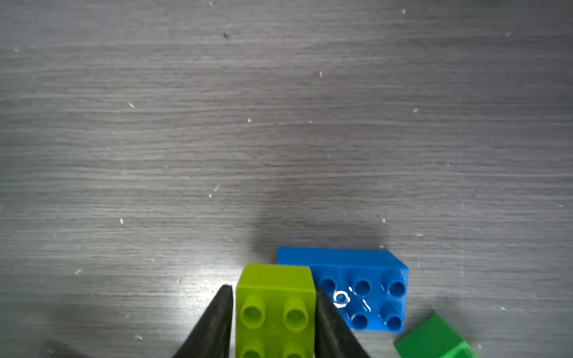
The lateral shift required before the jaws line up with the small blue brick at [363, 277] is 40 millimeters right.
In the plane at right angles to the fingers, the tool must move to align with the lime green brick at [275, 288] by 1 millimeter left and 19 millimeters up.
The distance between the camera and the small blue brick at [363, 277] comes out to 94 millimeters.
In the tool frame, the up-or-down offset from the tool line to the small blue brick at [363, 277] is 8 millimeters up.
